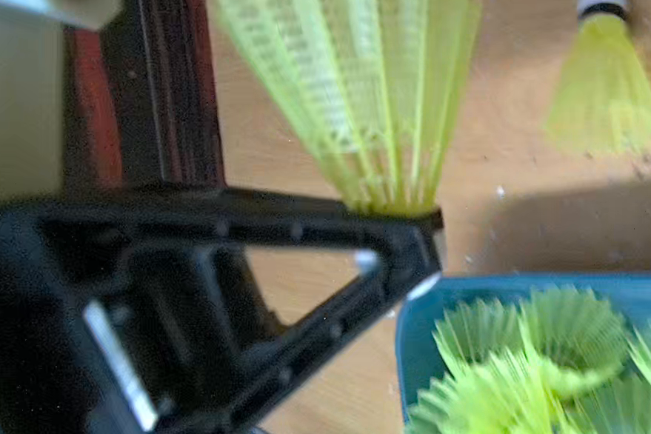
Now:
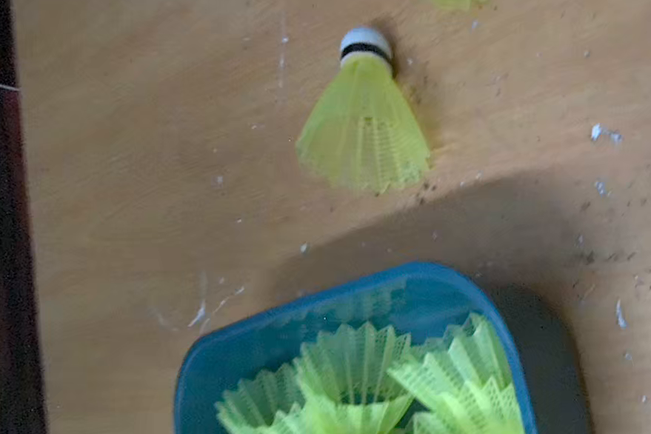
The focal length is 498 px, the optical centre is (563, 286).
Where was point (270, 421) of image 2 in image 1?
[481, 359]
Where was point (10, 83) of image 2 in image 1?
out of view
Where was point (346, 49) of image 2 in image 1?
[588, 8]
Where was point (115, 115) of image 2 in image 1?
hidden
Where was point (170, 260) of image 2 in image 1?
hidden
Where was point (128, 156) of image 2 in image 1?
hidden
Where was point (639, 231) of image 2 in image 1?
out of view
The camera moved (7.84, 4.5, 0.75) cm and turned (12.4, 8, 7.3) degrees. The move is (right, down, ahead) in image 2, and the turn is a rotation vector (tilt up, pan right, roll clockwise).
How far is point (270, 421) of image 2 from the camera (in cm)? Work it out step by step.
Match in image 1: (481, 359)
Lens distortion: small, but non-square pixels can throw off triangulation
Depth by eye ≈ 27.4 cm
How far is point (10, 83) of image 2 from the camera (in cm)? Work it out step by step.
Match in image 1: out of view, so can't triangulate
Depth by eye ≈ 58.8 cm
